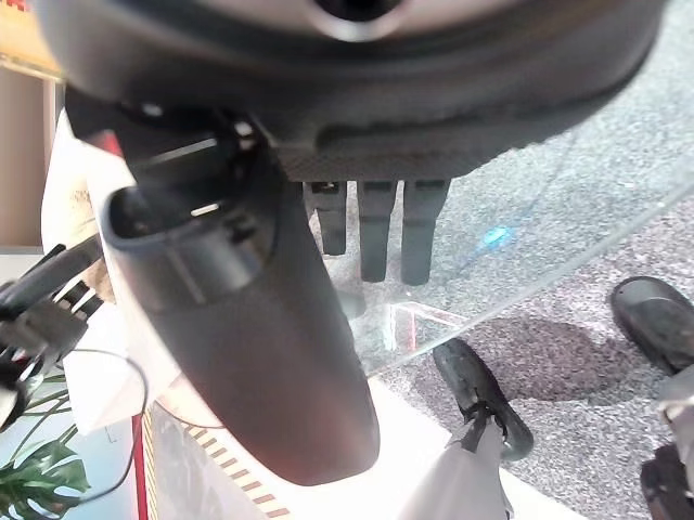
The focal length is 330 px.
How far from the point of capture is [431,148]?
0.062 m

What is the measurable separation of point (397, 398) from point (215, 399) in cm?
64.0

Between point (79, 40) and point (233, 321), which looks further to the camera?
point (233, 321)

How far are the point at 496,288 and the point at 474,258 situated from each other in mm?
62

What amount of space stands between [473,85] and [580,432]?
0.603 meters

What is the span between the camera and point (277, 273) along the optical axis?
0.065 meters

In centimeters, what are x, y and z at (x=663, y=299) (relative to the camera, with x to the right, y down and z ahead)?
(39.3, 3.5, 40.5)

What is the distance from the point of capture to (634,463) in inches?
17.55

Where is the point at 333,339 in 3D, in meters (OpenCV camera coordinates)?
(-0.003, 0.017, 0.083)

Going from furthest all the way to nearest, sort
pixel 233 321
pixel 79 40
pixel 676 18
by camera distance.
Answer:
pixel 676 18
pixel 233 321
pixel 79 40

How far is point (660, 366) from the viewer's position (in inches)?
16.47

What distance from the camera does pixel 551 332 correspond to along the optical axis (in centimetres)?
49.9

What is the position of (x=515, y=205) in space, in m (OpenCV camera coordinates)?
(0.269, -0.105, 0.520)

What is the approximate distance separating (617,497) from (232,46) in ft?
2.217

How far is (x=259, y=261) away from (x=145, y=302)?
0.076 feet

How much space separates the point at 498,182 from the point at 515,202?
45mm

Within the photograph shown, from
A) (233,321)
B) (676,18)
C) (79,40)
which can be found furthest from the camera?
(676,18)

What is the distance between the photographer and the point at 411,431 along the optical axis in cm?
64.2

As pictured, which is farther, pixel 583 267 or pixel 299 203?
pixel 583 267

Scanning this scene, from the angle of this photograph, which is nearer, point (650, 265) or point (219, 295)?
point (219, 295)

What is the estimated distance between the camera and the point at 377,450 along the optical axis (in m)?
0.111

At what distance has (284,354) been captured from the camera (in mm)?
73

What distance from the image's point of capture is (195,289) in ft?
0.197
